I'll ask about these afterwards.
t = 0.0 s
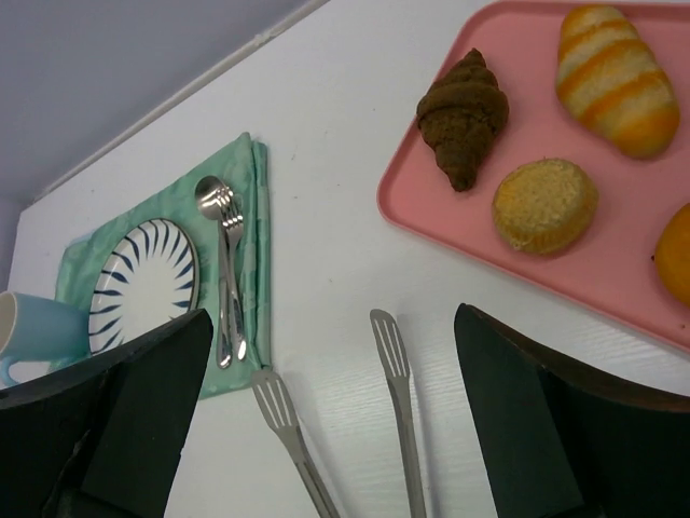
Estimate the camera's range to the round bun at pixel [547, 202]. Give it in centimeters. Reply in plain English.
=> 27.1 centimeters, roughly.
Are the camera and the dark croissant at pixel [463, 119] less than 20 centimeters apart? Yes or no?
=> No.
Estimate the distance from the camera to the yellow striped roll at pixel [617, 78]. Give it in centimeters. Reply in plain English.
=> The camera is 27.0 centimeters from the yellow striped roll at pixel [617, 78].
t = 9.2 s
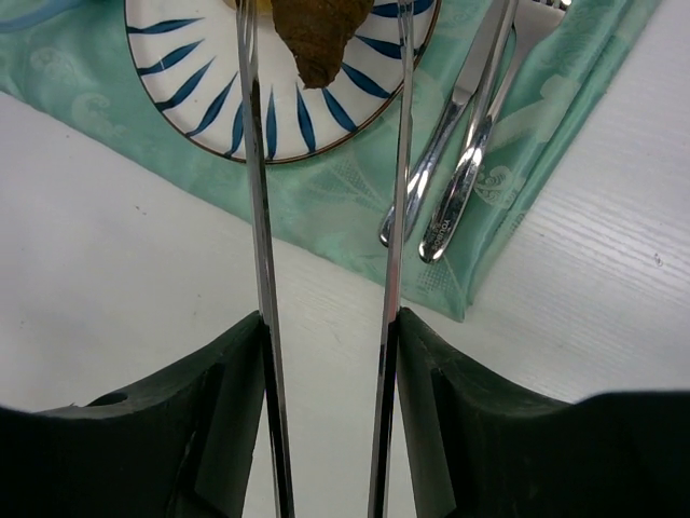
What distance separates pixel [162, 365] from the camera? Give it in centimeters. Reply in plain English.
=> About 31.5 centimeters from the camera.
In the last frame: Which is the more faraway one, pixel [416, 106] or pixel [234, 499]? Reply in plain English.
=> Pixel [416, 106], I'd say.
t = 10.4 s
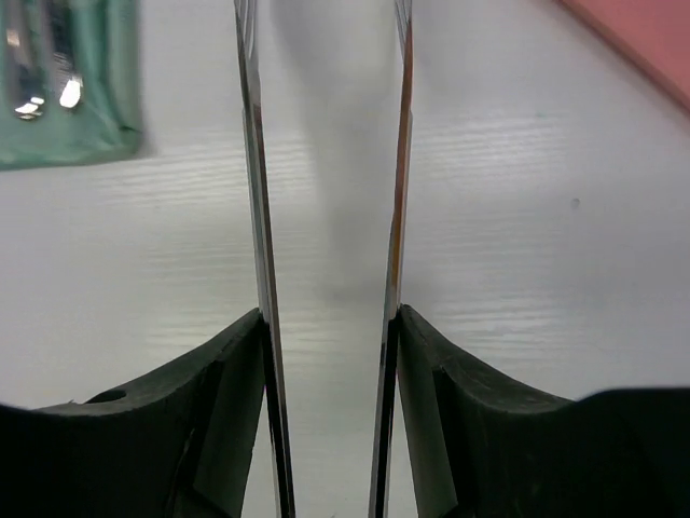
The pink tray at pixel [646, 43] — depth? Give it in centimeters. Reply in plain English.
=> 18.5 centimeters.
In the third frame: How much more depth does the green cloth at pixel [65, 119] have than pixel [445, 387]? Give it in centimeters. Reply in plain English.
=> Looks like 13.3 centimeters.
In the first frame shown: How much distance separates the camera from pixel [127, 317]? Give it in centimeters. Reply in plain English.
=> 52.4 centimeters from the camera.
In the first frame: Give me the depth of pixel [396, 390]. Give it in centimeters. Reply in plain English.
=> 32.9 centimeters.
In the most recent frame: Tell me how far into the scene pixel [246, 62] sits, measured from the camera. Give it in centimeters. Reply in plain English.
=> About 20.6 centimeters from the camera.
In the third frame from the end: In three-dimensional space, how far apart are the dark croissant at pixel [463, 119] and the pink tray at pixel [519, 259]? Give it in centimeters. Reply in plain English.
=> ~11.1 centimeters
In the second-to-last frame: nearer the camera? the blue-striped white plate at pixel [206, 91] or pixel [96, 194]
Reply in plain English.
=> The blue-striped white plate at pixel [206, 91].
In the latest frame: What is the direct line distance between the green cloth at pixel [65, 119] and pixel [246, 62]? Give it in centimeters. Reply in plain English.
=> About 9.7 centimeters.
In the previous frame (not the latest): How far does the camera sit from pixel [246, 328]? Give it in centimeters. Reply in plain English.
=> About 12.1 centimeters.
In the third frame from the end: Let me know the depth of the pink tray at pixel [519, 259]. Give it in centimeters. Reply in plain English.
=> The depth is 30.6 centimeters.
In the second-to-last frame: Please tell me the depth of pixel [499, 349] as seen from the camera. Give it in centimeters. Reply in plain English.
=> Approximately 24.8 centimeters.
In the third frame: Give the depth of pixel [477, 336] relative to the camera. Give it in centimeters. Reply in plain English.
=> 21.2 centimeters, roughly.
